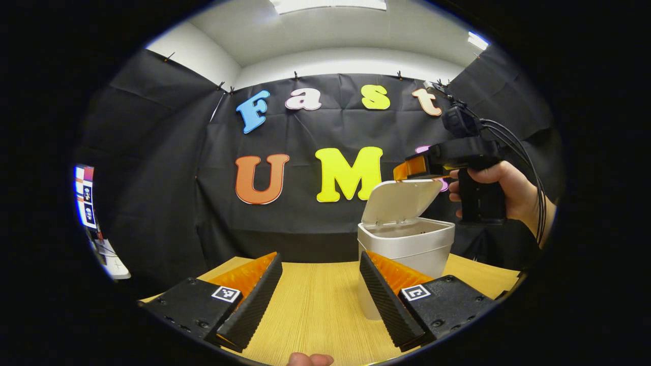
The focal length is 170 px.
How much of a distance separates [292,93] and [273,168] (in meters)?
0.54

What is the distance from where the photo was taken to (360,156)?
0.77 meters

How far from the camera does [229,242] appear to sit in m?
0.70

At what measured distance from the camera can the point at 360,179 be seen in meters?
0.76

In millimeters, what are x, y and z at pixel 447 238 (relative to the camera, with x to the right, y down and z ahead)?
(228, 111, 219)

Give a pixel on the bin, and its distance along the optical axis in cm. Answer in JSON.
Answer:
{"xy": [404, 244], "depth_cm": 22.1}

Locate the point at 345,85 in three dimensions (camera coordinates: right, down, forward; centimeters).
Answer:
(13.8, -70.4, 82.3)

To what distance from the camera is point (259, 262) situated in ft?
0.37

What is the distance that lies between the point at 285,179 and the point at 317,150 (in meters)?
0.23

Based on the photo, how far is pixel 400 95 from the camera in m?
0.81

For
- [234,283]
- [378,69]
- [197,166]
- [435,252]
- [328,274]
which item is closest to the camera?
[234,283]

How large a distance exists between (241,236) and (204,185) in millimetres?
371

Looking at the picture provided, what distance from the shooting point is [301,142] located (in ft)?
2.60

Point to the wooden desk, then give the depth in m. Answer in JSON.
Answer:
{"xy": [315, 304], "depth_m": 0.333}

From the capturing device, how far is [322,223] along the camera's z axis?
72.1cm

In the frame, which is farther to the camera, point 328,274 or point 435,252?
point 328,274

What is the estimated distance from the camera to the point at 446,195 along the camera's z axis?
2.228 ft

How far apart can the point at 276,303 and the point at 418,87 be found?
4.907ft

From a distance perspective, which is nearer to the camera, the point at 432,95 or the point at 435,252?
the point at 435,252
